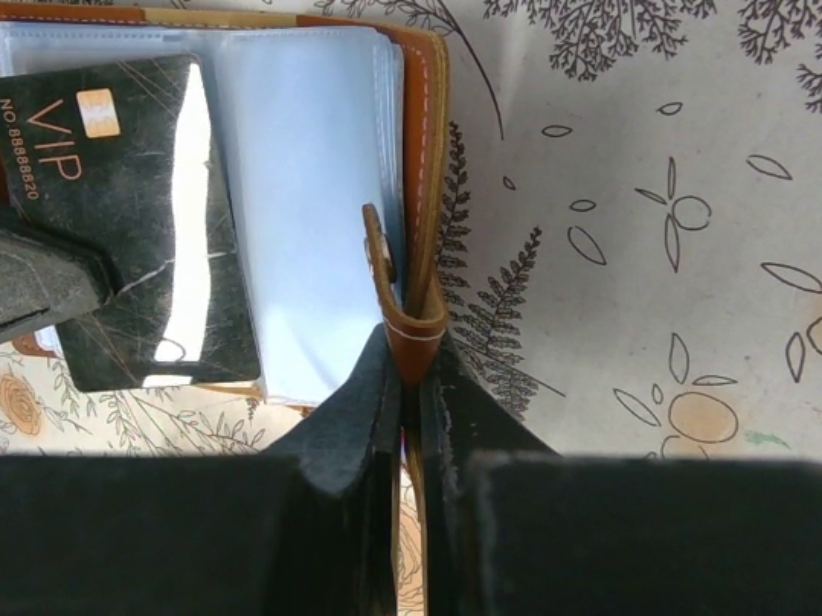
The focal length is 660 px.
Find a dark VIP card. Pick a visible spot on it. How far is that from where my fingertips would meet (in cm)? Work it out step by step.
Where the fingertips would meet: pixel (412, 339), depth ~ 14.9 cm
Dark VIP card: pixel (107, 144), depth ~ 15.3 cm
Ahead = object depth - fingertip depth = 15.3 - 14.9 = 0.4 cm
Right of the fingertips ~ -7.1 cm
Down from the fingertips ~ -4.5 cm
Total distance = sqrt(ahead**2 + right**2 + down**2) = sqrt(0.4**2 + (-7.1)**2 + (-4.5)**2) = 8.4 cm
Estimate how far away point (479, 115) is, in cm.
13.6
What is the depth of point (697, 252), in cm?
12.2
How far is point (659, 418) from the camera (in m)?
0.135
